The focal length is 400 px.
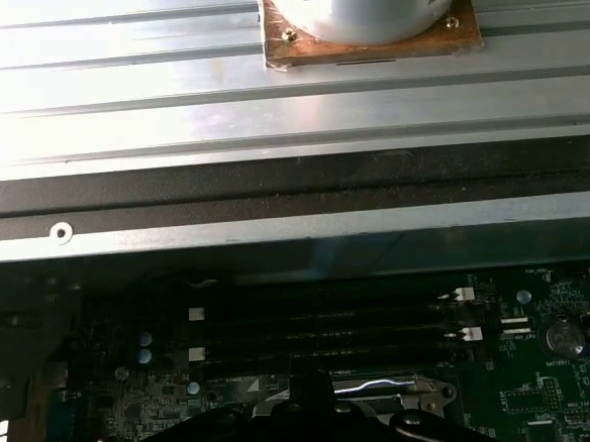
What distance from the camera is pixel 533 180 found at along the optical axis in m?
0.088

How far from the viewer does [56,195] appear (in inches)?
3.41

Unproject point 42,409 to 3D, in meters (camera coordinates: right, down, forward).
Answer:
(-0.128, 0.095, 0.197)

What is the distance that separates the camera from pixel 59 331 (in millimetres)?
175

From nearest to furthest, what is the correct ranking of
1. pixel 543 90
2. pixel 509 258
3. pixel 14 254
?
pixel 14 254, pixel 509 258, pixel 543 90

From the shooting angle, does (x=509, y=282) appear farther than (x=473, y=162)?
Yes

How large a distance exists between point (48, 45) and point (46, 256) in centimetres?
29.8

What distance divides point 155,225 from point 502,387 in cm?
21.0

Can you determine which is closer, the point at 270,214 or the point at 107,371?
the point at 270,214

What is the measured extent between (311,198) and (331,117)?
208 mm

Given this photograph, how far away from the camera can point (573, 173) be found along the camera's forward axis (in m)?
0.088

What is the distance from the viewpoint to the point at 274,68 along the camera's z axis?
0.293 m

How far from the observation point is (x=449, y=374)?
0.709 ft

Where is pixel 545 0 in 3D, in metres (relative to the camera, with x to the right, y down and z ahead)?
(0.191, -0.169, 0.307)

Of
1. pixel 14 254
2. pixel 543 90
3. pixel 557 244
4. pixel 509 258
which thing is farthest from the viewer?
pixel 543 90

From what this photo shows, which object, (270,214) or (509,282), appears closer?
(270,214)

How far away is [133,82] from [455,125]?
0.235m

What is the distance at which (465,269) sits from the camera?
22.5cm

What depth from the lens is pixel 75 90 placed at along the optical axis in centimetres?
29.3

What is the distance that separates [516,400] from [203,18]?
1.087 feet

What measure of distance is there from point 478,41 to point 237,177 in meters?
0.275

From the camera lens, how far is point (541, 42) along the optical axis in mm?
296

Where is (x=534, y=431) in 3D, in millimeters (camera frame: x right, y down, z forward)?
(125, 110, 208)
